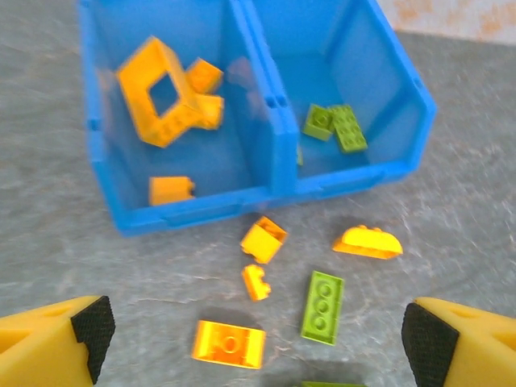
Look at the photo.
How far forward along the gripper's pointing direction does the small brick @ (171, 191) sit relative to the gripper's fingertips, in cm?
Close to 22 centimeters.
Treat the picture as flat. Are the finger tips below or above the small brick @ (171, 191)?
In the picture, the finger tips are below the small brick @ (171, 191).
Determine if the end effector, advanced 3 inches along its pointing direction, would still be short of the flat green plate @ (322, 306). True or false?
true
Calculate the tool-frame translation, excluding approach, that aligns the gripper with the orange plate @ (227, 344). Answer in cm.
To line the gripper up with the orange plate @ (227, 344) in its own frame, it should move 3 centimeters left and 17 centimeters down.
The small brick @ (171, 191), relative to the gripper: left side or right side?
Left, judging by the image.
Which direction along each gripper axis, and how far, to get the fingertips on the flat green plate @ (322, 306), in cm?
Move the gripper 6 centimeters right, 16 centimeters down and 16 centimeters forward.
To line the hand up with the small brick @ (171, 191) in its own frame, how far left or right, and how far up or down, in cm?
The in-plane displacement from the gripper axis to the small brick @ (171, 191) amounts to 9 centimeters left and 7 centimeters down.
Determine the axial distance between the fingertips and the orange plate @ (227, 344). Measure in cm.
About 12 centimeters.
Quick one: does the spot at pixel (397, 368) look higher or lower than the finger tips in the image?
The spot at pixel (397, 368) is lower in the image.
